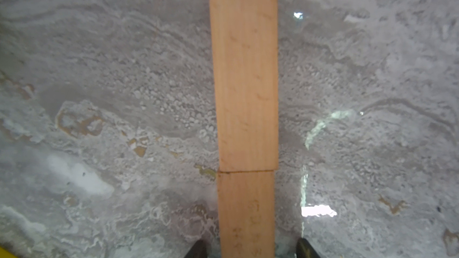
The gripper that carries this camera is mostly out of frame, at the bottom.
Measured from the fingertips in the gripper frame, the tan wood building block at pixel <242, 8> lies 3 mm to the left, 100 mm up and 15 mm forward.
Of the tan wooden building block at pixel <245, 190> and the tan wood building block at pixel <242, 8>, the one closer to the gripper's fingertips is the tan wooden building block.
